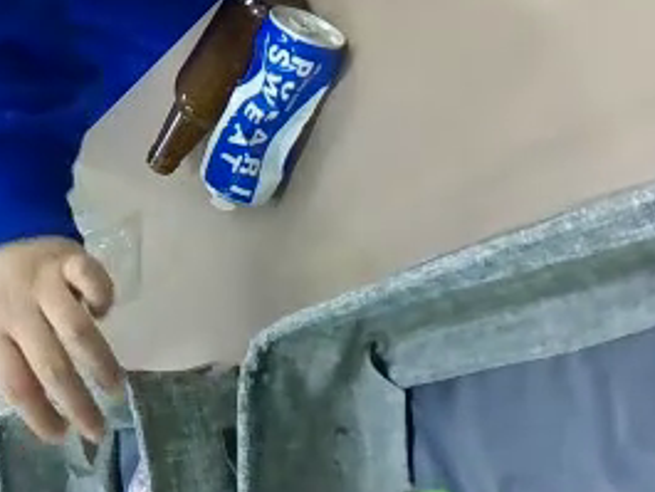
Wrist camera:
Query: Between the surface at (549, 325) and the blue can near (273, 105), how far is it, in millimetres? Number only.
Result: 248
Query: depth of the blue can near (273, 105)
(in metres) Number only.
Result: 0.564
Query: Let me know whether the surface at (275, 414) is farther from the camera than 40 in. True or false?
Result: false
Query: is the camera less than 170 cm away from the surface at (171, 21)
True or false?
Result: true
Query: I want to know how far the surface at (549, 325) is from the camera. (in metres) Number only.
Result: 0.397
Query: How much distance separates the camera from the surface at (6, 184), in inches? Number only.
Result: 18.9
